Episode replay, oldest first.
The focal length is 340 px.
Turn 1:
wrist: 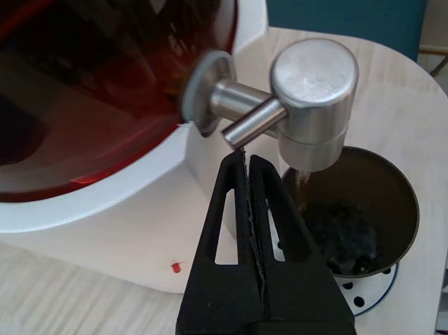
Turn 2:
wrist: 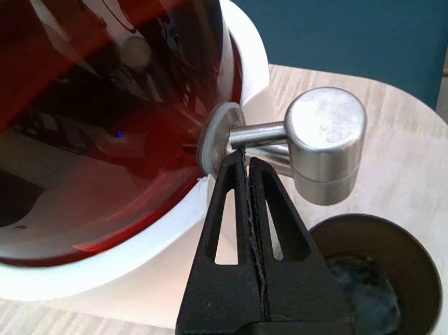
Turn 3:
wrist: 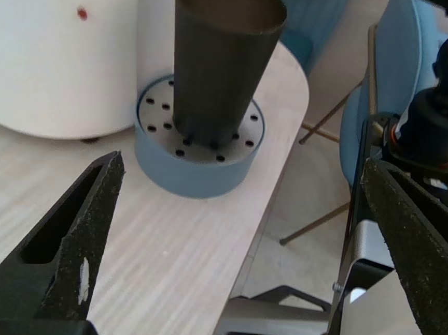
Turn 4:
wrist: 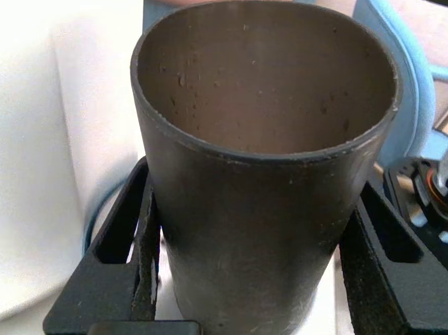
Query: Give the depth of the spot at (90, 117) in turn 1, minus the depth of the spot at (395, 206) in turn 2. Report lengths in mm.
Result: -245 mm.
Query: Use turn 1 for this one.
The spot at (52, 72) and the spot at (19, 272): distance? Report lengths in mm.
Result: 375 mm.
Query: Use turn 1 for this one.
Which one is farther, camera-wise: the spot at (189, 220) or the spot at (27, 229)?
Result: The spot at (189, 220).
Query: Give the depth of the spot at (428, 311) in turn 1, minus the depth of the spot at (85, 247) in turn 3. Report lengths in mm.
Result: 203 mm.
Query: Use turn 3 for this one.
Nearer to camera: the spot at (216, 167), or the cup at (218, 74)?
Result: The cup at (218, 74).
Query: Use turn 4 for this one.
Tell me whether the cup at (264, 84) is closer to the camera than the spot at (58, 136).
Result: No.
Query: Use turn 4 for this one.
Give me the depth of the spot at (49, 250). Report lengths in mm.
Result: 151 mm.
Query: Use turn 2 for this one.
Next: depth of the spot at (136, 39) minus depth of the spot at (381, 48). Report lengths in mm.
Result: -802 mm.
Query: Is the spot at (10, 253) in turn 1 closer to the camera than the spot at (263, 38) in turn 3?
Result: No.
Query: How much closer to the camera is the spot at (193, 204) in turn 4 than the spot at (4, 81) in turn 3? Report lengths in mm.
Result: 152 mm.
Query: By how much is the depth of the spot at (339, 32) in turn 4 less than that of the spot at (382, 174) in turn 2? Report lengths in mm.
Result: 254 mm.
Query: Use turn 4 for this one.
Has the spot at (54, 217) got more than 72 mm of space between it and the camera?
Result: Yes.
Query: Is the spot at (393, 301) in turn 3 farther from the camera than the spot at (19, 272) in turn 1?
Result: No.
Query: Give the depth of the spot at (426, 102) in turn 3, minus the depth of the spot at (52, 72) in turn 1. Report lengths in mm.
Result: 323 mm.
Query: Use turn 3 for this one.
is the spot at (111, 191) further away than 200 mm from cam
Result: No.
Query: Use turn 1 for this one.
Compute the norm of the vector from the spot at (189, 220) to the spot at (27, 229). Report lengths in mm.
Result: 74 mm.
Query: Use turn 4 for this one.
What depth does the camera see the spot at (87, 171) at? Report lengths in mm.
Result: 152 mm.
